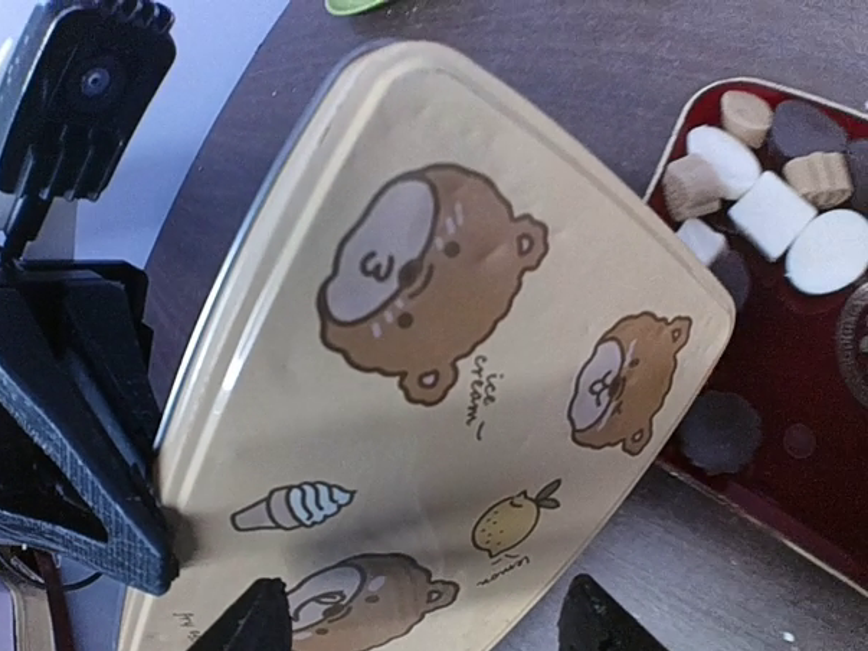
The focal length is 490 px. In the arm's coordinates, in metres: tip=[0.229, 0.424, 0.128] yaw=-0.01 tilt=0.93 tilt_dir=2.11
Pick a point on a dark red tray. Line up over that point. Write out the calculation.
Dark red tray: pixel (796, 490)
Spot straight below the gripper: (506, 579)
Gap right in the image ~ 0.088 m
Gap up in the image ~ 0.013 m
Image right, in the arm's axes = (cos(yaw), sin(yaw)) = (cos(-0.01), sin(-0.01)) = (1.000, -0.010)
Image up, in the arm's axes = (-sin(yaw), cos(yaw)) = (0.010, 1.000)
Move = gap right * image right + gap up * image up = 0.088 * (1.000, -0.010) + 0.013 * (0.010, 1.000) = (0.088, 0.012) m
Target = tip + move = (0.229, 0.424) + (0.088, 0.012) = (0.317, 0.436) m
Length of the move = sqrt(0.088**2 + 0.012**2) = 0.089 m
Lined up before the move (within 0.02 m)? 0.089 >= 0.02, so no
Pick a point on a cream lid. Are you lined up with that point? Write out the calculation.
Cream lid: pixel (436, 360)
Spot straight below the gripper: (506, 579)
Gap right in the image ~ 0.017 m (as if seen from straight overhead; perspective puts the point's pixel left of the landing spot)
Gap up in the image ~ 0.045 m
Image right, in the arm's axes = (cos(yaw), sin(yaw)) = (cos(-0.01), sin(-0.01)) = (1.000, -0.010)
Image up, in the arm's axes = (-sin(yaw), cos(yaw)) = (0.010, 1.000)
Move = gap right * image right + gap up * image up = 0.017 * (1.000, -0.010) + 0.045 * (0.010, 1.000) = (0.017, 0.045) m
Target = tip + move = (0.229, 0.424) + (0.017, 0.045) = (0.246, 0.469) m
Length of the move = sqrt(0.017**2 + 0.045**2) = 0.048 m
Lined up (within 0.02 m)? 0.048 >= 0.02, so no
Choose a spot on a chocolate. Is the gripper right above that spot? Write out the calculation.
Chocolate: pixel (767, 202)
Spot straight below the gripper: (506, 579)
Gap right in the image ~ 0.100 m
Gap up in the image ~ 0.118 m
Image right, in the arm's axes = (cos(yaw), sin(yaw)) = (cos(-0.01), sin(-0.01)) = (1.000, -0.010)
Image up, in the arm's axes = (-sin(yaw), cos(yaw)) = (0.010, 1.000)
Move = gap right * image right + gap up * image up = 0.100 * (1.000, -0.010) + 0.118 * (0.010, 1.000) = (0.101, 0.117) m
Target = tip + move = (0.229, 0.424) + (0.101, 0.117) = (0.330, 0.541) m
Length of the move = sqrt(0.101**2 + 0.117**2) = 0.155 m
Lined up (within 0.02 m)? 0.155 >= 0.02, so no
